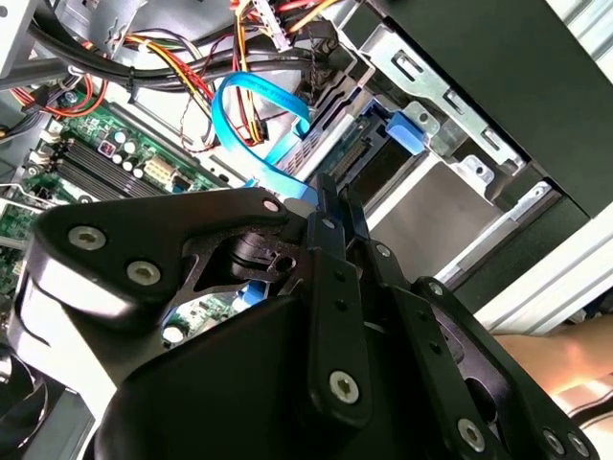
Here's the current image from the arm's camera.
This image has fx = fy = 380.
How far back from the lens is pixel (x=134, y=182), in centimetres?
Approximately 30.2 cm.

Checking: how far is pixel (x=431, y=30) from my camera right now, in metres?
Approximately 0.125 m.

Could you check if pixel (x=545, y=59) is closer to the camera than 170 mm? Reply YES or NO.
YES.

